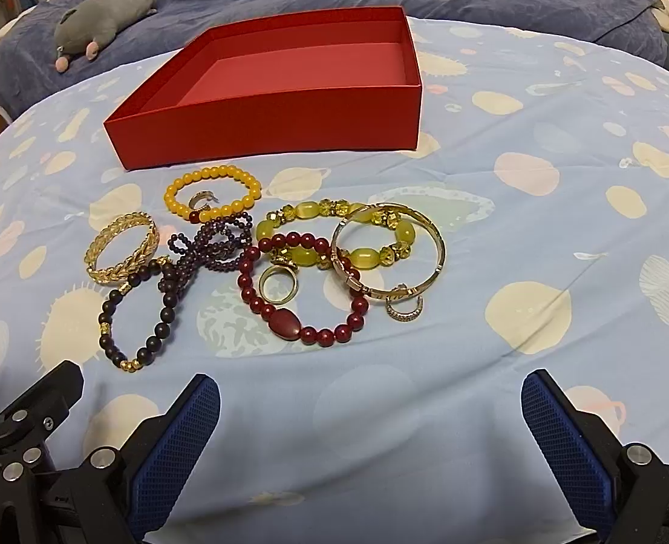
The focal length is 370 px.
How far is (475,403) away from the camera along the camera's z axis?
139 millimetres

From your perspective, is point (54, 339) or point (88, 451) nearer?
point (88, 451)

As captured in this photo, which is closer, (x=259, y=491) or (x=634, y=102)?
(x=259, y=491)

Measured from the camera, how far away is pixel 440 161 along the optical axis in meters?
0.235

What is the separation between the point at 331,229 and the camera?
20.9 centimetres

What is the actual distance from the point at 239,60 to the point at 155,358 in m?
0.379

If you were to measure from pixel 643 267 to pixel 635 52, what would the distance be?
109.1 centimetres

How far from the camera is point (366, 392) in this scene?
14.9 centimetres

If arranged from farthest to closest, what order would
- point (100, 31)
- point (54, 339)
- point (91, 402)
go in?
point (100, 31), point (54, 339), point (91, 402)

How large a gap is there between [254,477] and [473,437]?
3.49 inches

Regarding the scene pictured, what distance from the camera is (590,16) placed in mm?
694

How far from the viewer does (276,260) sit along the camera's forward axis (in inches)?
7.63

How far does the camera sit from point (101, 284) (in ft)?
0.671

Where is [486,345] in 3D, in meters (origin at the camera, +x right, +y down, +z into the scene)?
(0.067, 0.033, 0.154)

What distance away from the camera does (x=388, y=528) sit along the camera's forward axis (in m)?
0.115

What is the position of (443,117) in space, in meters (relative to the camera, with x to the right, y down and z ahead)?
(0.084, -0.123, 0.271)

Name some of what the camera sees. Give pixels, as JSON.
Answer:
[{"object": "bracelets", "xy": [273, 261]}]

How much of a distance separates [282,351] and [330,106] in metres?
0.154
